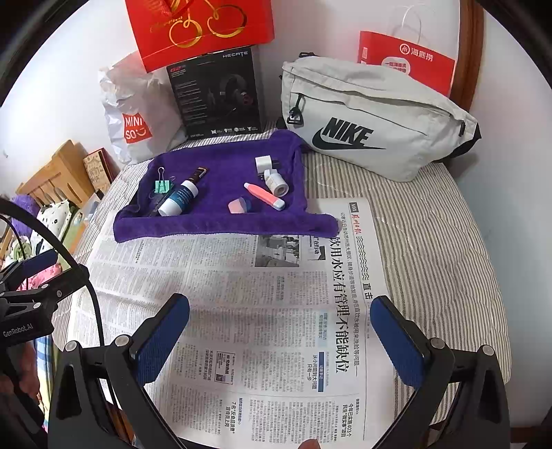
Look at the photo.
**Question:** Which is nearer to the camera, would you say: the blue-and-white bottle seen at column 177, row 199 or the newspaper seen at column 262, row 294?
**Answer:** The newspaper is closer to the camera.

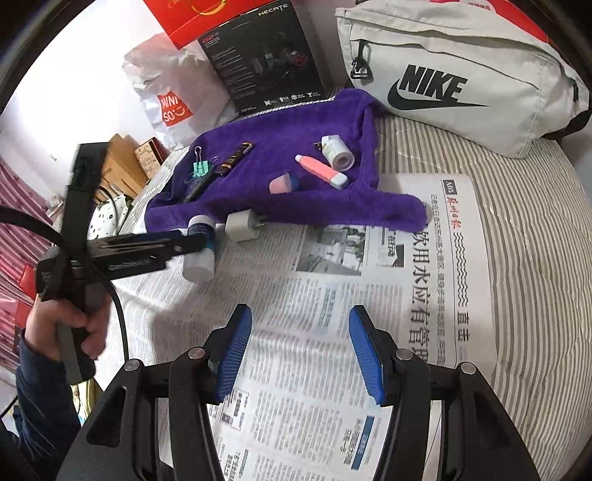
**Question:** Which is nearer to the camera, would you say: the spot at pixel column 134, row 100 or the bottle seen at column 199, row 265?
**Answer:** The bottle seen at column 199, row 265 is closer to the camera.

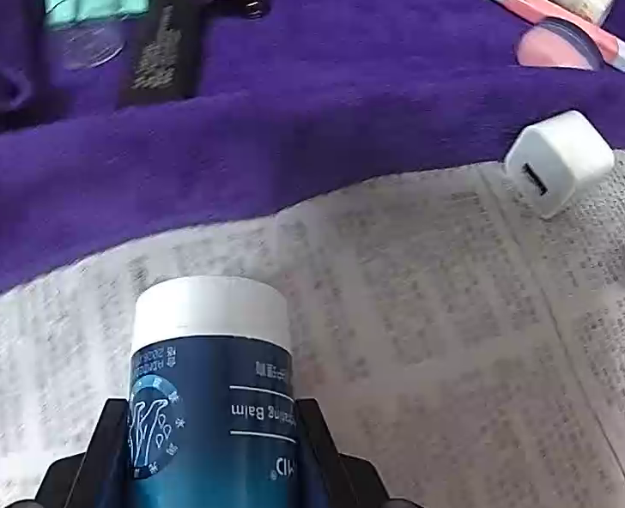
**Question:** Which is nearer to the camera, would you say: the pink pen-shaped tube seen at column 543, row 9 or the flat black stick seen at column 163, row 53?
**Answer:** The flat black stick is closer to the camera.

